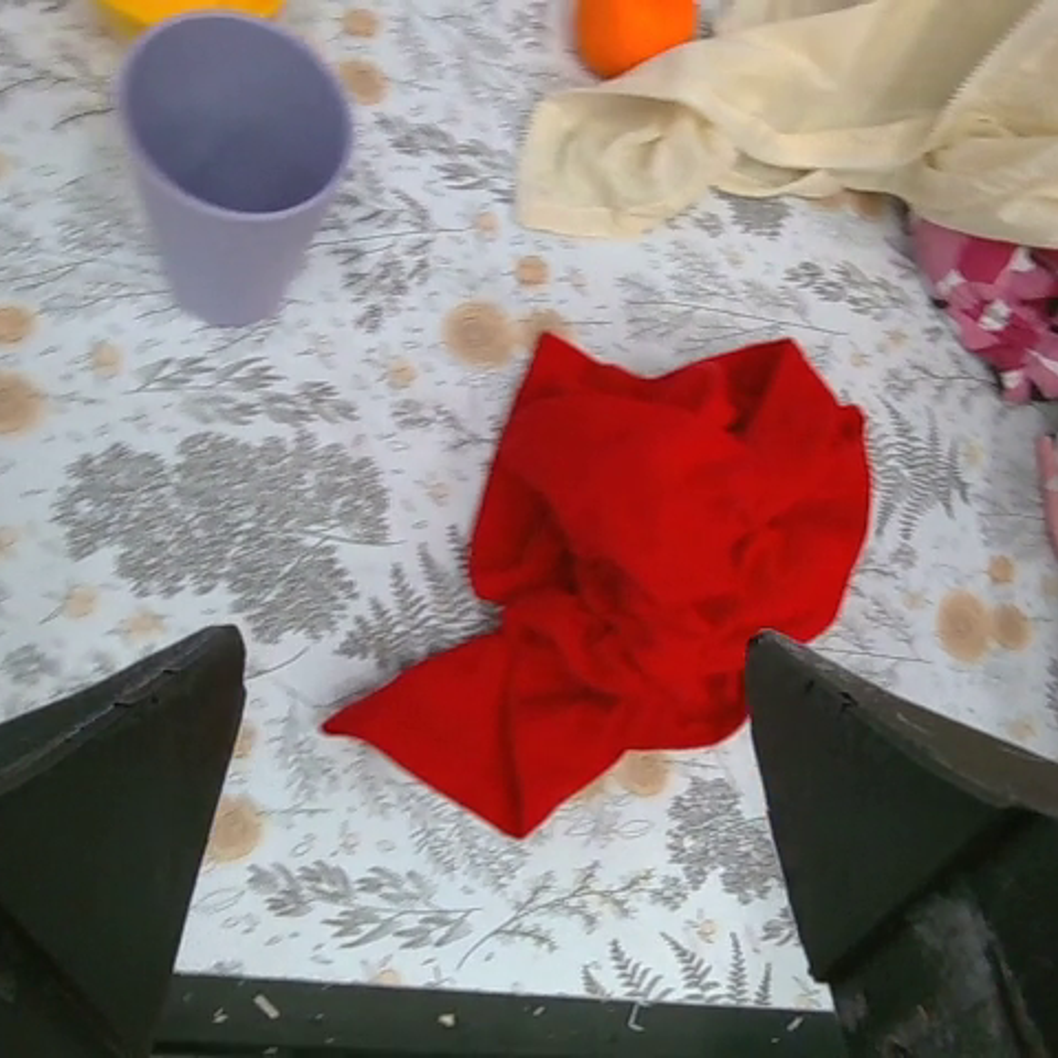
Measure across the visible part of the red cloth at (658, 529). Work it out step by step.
Actual span ≈ 31.3 cm
Edges: (493, 824), (763, 344)
Span in pixels = sqrt((763 - 493)^2 + (824 - 344)^2) = 551 px
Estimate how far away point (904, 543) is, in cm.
55.3
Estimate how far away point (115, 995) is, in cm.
10.0
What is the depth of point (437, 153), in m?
0.49
